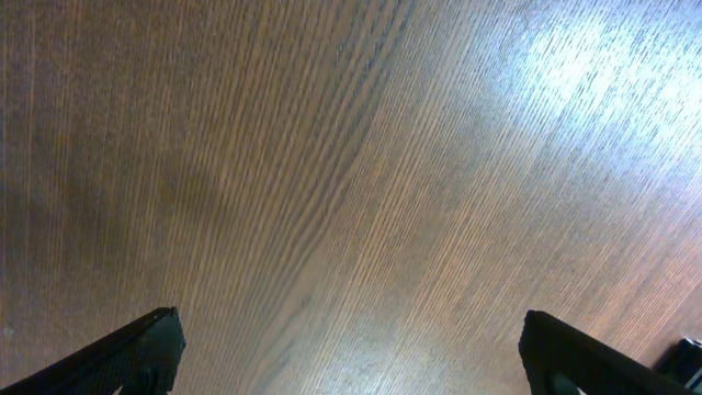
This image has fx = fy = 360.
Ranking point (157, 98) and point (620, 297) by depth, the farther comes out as point (620, 297).
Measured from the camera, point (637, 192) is 22.5 centimeters away.
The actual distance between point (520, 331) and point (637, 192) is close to 12.3 centimeters.
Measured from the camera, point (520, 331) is 25.9 centimeters away.
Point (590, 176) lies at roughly 21.4 centimeters from the camera.
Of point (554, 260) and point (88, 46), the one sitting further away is point (554, 260).
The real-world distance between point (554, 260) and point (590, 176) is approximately 6.0 centimeters.
